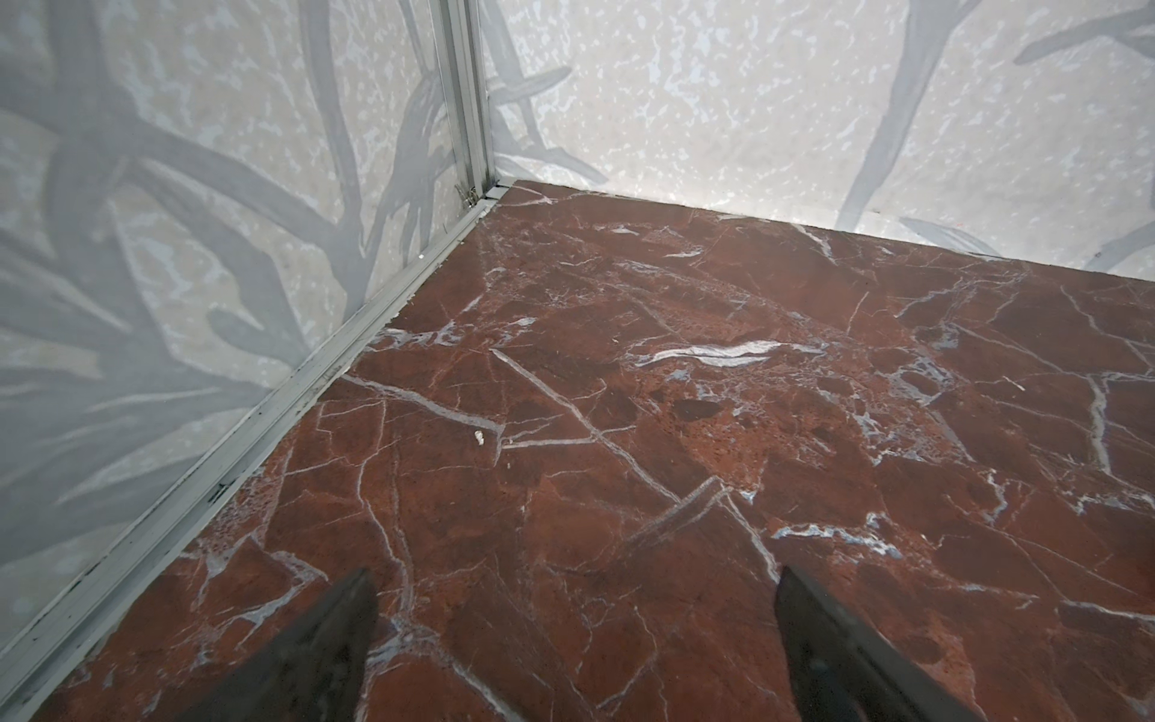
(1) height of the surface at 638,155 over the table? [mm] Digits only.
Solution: 23
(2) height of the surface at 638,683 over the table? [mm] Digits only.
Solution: 0
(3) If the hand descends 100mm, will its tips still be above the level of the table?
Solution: no
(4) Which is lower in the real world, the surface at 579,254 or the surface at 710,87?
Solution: surface at 579,254
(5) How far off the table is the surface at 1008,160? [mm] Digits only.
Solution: 59
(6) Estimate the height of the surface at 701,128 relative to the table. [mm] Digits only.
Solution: 53
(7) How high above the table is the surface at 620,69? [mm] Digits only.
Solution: 91
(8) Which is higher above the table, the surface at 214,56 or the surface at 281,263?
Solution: surface at 214,56
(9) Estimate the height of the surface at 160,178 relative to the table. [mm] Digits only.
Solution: 89
